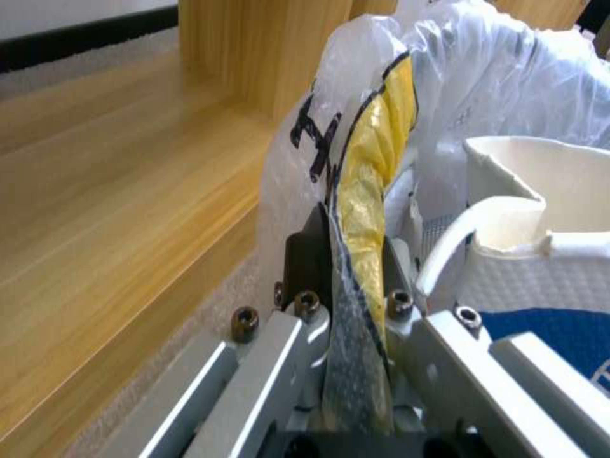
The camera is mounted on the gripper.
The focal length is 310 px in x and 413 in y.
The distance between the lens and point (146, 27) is 90cm.
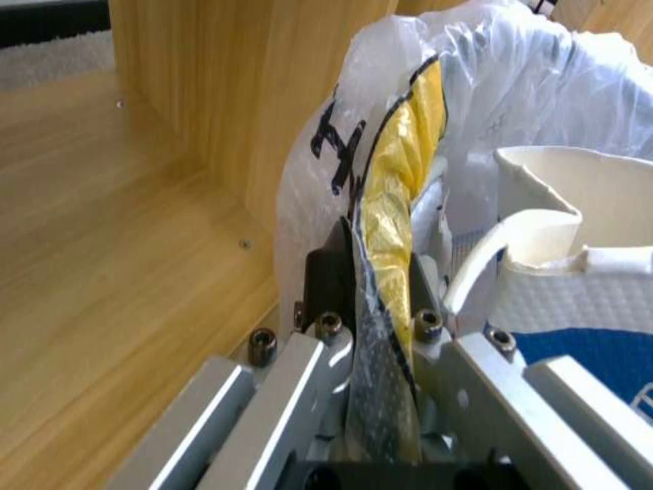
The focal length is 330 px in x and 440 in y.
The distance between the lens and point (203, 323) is 34cm.
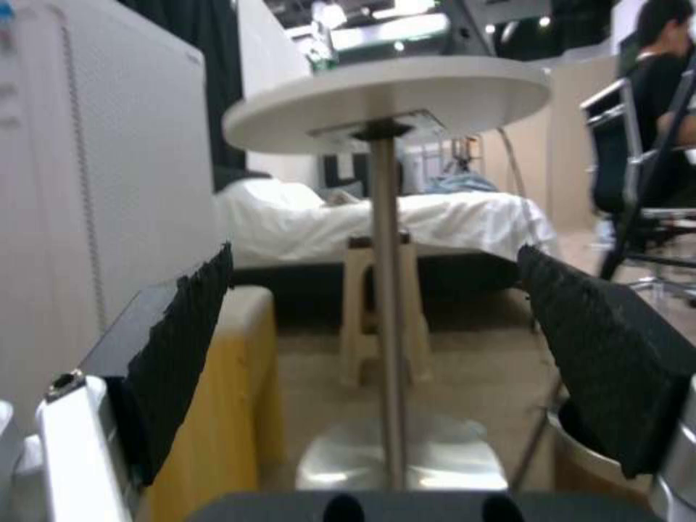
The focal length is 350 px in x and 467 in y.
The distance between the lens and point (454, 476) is 94cm.
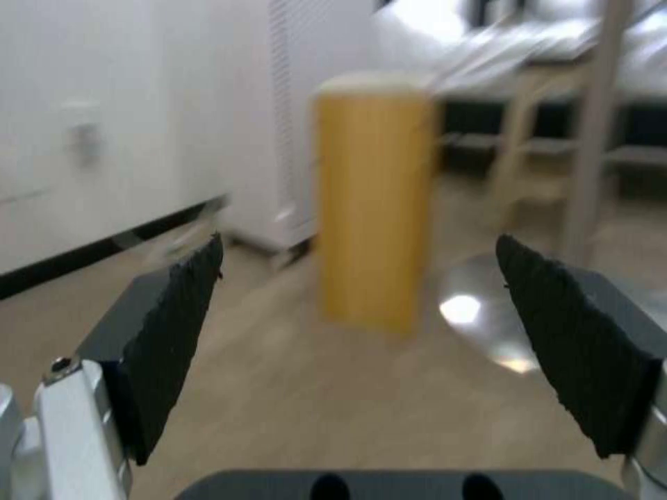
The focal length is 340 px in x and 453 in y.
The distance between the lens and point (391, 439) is 56cm.
